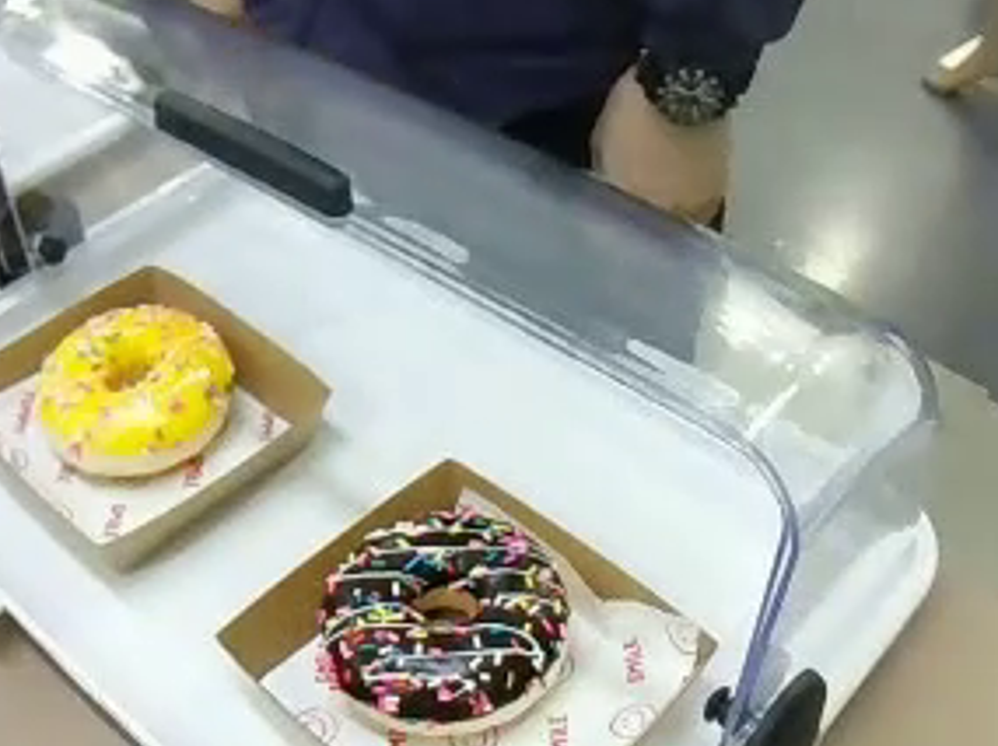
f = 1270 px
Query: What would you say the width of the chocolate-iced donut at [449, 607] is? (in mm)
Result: 93 mm
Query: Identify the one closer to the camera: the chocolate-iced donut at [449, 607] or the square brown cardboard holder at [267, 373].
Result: the chocolate-iced donut
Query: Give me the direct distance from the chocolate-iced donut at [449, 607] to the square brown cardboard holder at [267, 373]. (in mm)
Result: 171 mm
